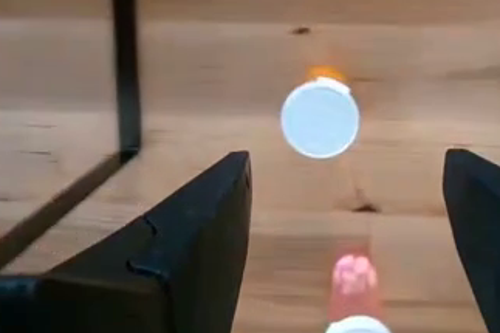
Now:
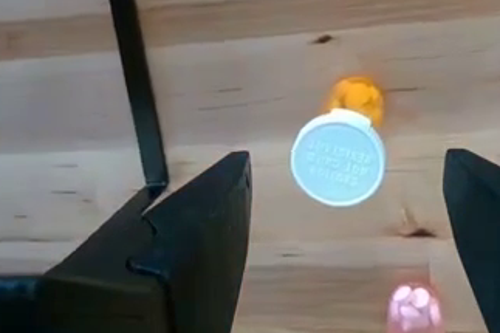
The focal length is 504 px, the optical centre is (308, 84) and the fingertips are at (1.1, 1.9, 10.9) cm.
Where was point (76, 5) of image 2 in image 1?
out of view
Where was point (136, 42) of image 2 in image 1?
[131, 15]
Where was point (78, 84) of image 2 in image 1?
[67, 48]
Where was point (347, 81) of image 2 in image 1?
[318, 69]
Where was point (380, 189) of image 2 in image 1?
[333, 167]
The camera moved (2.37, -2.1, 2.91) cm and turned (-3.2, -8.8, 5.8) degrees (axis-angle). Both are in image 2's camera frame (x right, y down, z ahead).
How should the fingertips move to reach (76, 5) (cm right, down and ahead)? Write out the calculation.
In image 1: out of view, so can't triangulate
Depth ≈ 21.5 cm
Right of the camera = (x − centre x) × depth / focal length = (76 − 308) × 21.5 / 504 = -9.9 cm
Down from the camera = (y − centre y) × depth / focal length = (5 − 84) × 21.5 / 504 = -3.4 cm
From the fingertips = (right, down, depth) − fingertips = (-9.9, -3.4, 21.5) − (1.1, 1.9, 10.9) = (-11.0, -5.3, 10.6) cm
Would closing now pinch that exact spot? no
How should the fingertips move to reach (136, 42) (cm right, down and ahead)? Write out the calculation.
In image 1: (131, 15)
Lens distortion: small
Corrected for the turn = (131, 15) rotated by (3.2, 8.8, -5.8) degrees = (206, 3)
Shift in x = 206 − 136 = 70 px
Pixels from centre = 206 − 308 = -102 px
Depth = (focal length × move right − pixels from centre × move ahead) / shift = (504 × 2.37 − (-102) × 2.91) / 70 = (1194.48 − (-296.82)) / 70 = 1491.3 / 70 = 21.3 cm
Right of the camera = (x − centre x) × depth / focal length = (136 − 308) × 21.3 / 504 = -7.3 cm
Down from the camera = (y − centre y) × depth / focal length = (42 − 84) × 21.3 / 504 = -1.8 cm
From the fingertips = (right, down, depth) − fingertips = (-7.3, -1.8, 21.3) − (1.1, 1.9, 10.9) = (-8.4, -3.7, 10.4) cm
Would closing now pinch that exact spot? no
